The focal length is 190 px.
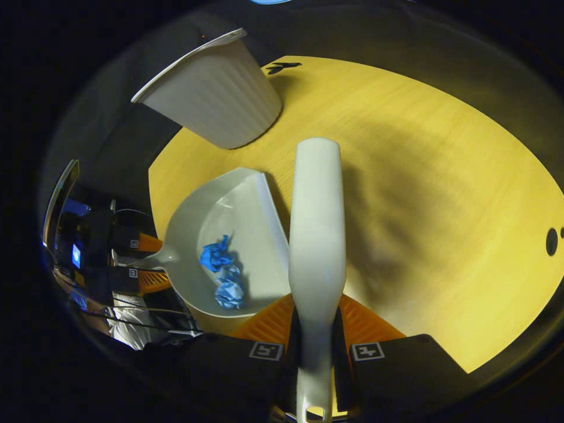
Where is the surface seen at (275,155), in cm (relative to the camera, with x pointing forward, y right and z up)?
(26.9, -1.2, 9.3)

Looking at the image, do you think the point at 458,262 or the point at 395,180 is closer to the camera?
the point at 458,262

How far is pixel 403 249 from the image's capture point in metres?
0.164

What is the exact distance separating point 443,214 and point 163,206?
51.6 cm

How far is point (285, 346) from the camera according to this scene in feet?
0.223

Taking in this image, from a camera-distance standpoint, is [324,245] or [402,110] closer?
[324,245]

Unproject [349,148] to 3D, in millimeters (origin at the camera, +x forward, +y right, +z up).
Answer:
(220, 85, 94)

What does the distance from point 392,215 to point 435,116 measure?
7.78 inches

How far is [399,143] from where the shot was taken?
193mm

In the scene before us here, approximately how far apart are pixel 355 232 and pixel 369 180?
7.2 cm

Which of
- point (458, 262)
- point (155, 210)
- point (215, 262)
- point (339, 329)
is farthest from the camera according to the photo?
point (155, 210)

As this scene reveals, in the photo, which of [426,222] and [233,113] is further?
[233,113]

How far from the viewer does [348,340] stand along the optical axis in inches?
2.73

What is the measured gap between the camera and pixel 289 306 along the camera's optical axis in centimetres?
11.1

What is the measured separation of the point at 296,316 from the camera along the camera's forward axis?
100 mm

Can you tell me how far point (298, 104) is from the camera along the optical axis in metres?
0.275

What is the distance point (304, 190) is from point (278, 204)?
0.447ft

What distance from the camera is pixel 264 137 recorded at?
0.289 metres

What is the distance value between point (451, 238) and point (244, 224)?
265mm

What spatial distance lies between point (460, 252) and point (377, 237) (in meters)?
0.103

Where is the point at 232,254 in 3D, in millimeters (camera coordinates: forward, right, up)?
(262, -74, -69)

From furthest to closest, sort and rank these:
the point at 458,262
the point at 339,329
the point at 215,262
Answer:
1. the point at 215,262
2. the point at 458,262
3. the point at 339,329

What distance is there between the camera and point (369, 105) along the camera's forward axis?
21.8 centimetres
